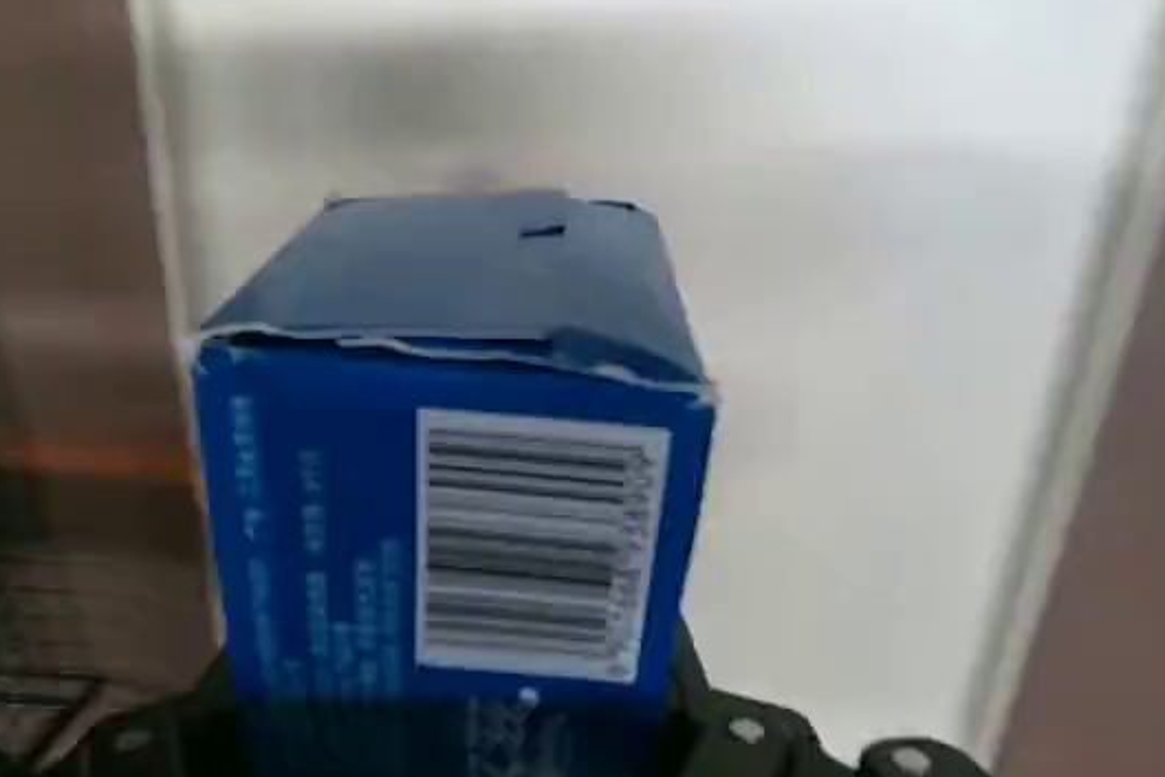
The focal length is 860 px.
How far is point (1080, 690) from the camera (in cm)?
27.3
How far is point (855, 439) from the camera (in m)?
0.249
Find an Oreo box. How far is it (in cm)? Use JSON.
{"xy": [456, 395], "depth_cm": 8.3}
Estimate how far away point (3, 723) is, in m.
0.338
